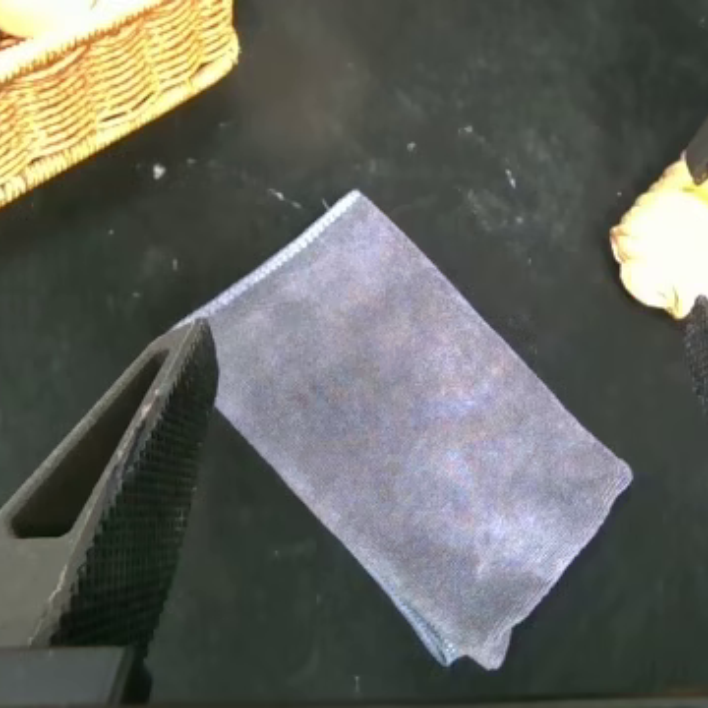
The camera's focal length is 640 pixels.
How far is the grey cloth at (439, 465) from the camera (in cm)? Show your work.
True size ≈ 17.8 cm
Edges: (254, 273), (553, 583)
Size in the image = sqrt((553 - 254)^2 + (583 - 273)^2) = 431 px
Depth = focal length * true size / size in the image = 640 * 17.8 / 431 = 26.4 cm
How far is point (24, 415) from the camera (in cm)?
24.0
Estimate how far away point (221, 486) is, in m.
0.250
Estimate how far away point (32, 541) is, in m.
0.071
